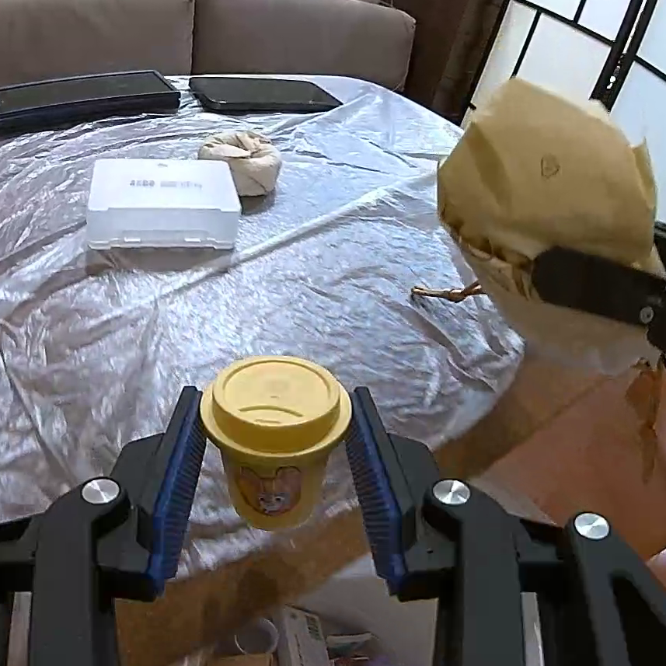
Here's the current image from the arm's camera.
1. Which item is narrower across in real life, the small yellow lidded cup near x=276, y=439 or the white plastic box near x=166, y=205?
the small yellow lidded cup
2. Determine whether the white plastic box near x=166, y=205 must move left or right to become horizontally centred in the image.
right
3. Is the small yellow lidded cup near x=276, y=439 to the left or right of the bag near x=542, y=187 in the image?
left
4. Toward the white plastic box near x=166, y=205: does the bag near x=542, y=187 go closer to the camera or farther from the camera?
farther
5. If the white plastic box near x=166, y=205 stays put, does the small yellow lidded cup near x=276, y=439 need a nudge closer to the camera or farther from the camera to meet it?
farther
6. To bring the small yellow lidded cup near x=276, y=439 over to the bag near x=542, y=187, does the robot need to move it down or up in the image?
up
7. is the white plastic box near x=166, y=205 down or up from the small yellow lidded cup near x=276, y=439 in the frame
up
